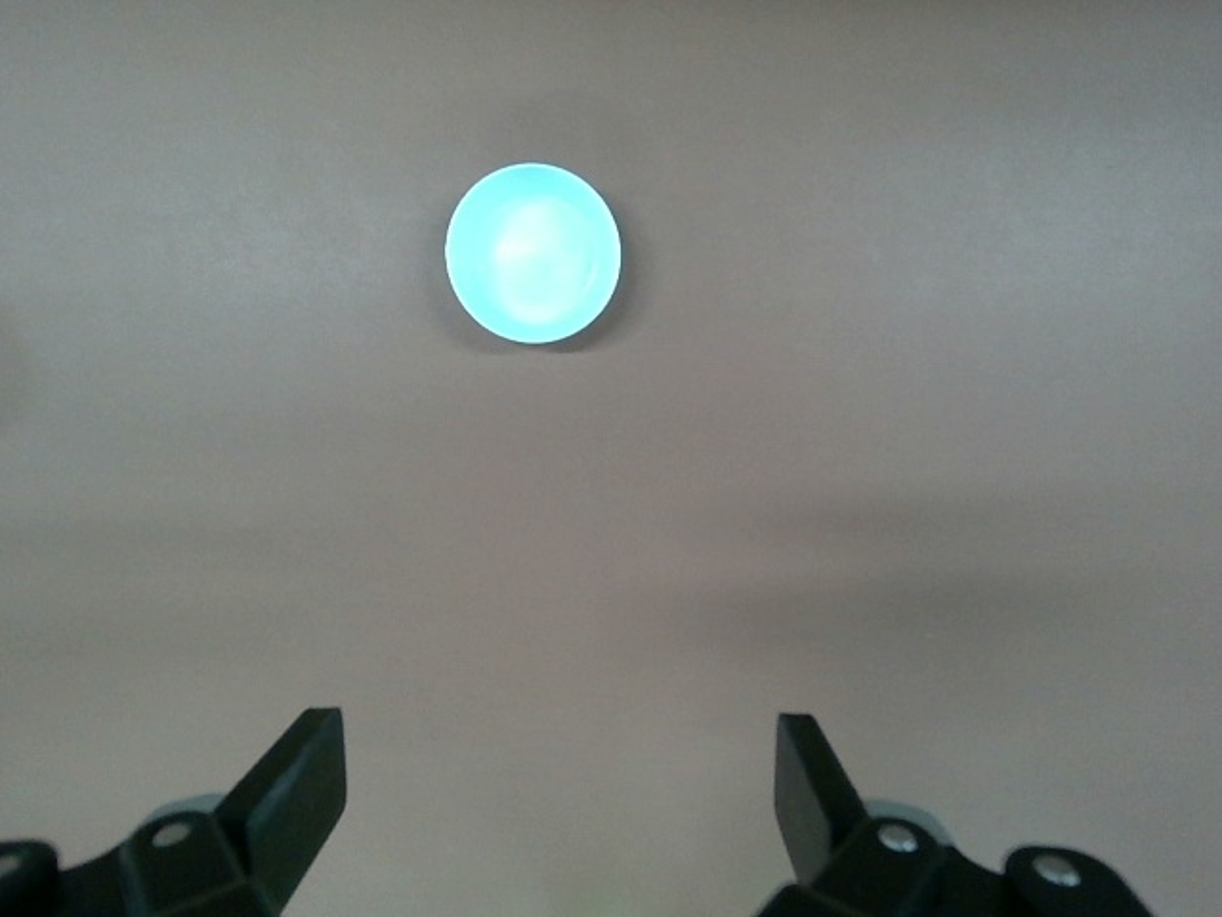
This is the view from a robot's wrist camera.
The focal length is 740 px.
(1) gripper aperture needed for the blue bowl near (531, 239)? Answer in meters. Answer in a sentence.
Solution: The blue bowl near (531, 239) is approximately 0.120 m in width.
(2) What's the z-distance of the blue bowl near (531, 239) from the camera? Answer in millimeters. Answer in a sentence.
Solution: Relative to the camera, the blue bowl near (531, 239) sits at a depth of 542 mm.
